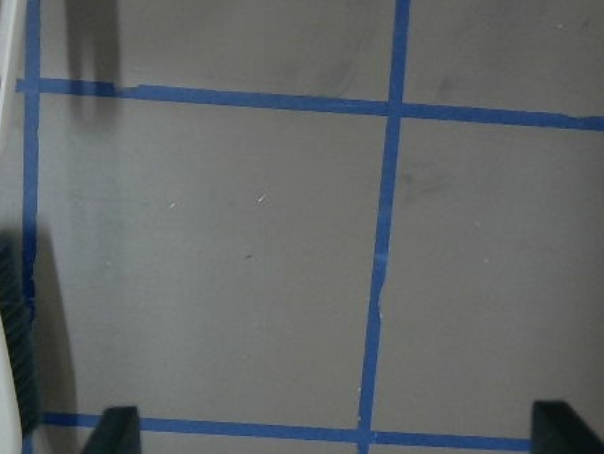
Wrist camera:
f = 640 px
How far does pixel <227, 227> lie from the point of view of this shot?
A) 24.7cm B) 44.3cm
B

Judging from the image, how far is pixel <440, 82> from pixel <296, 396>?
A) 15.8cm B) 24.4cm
B

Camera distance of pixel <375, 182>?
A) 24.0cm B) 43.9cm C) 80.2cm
B

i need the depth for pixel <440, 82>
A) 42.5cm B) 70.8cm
A

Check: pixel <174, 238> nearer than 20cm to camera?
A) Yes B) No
B

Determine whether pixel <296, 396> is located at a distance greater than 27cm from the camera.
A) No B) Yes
B

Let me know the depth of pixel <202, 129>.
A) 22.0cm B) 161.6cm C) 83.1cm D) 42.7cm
D

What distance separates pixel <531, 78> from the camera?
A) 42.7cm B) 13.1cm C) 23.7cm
A

